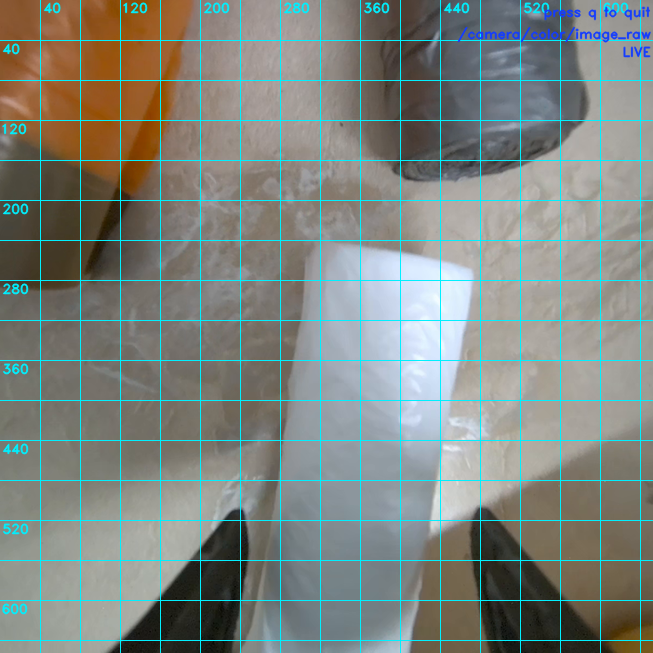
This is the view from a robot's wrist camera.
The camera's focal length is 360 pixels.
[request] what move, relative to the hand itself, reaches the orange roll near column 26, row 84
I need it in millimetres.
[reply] Left 63 millimeters, then up 94 millimeters, then forward 17 millimeters
